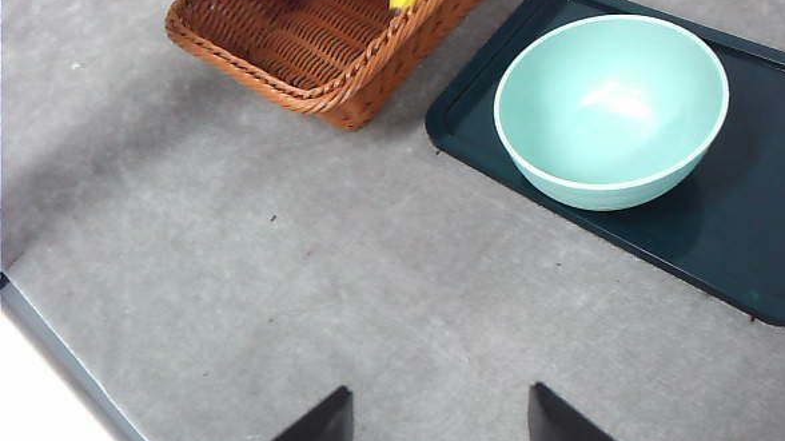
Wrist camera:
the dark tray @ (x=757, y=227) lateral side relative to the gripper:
Right
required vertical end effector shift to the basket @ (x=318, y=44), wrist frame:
6 centimeters up
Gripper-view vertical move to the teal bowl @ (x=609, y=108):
Up
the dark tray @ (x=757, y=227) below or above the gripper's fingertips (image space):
Above
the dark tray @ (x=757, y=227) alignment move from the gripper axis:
17 centimeters to the right, 3 centimeters down
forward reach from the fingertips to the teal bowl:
28 centimeters
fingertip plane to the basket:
40 centimeters
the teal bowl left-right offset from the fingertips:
11 centimeters to the right
